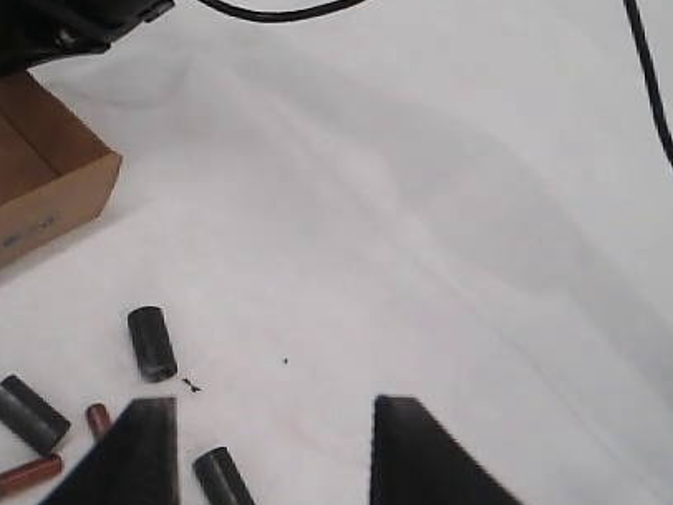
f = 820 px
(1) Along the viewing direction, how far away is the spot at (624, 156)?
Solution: Roughly 691 millimetres
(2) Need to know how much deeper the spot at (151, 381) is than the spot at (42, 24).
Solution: Roughly 56 millimetres
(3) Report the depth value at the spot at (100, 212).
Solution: Roughly 415 millimetres
